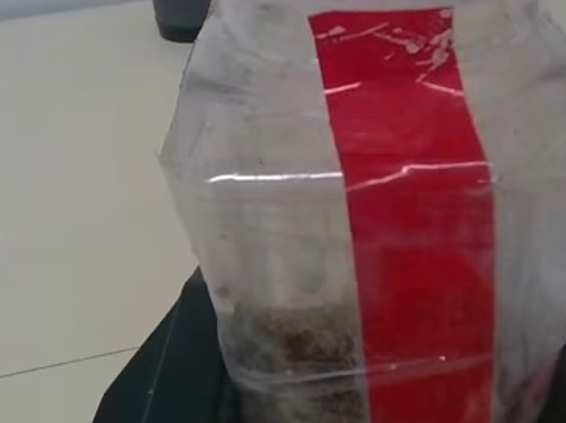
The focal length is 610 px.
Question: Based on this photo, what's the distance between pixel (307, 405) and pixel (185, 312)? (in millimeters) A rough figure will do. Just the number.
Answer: 19

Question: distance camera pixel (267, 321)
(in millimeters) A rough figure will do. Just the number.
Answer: 60

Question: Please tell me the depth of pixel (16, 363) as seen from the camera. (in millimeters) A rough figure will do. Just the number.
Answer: 202

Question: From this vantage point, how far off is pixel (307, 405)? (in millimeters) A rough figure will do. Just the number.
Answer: 61

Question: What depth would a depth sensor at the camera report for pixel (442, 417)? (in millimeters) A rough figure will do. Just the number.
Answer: 60

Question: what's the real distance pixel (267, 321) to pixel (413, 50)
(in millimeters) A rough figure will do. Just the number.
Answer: 31

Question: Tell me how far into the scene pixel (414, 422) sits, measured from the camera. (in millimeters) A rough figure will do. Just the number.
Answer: 60

